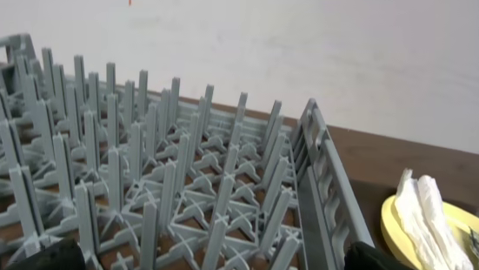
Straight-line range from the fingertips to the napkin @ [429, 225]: 38.1cm.
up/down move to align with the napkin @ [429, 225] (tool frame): Down 16.4cm.
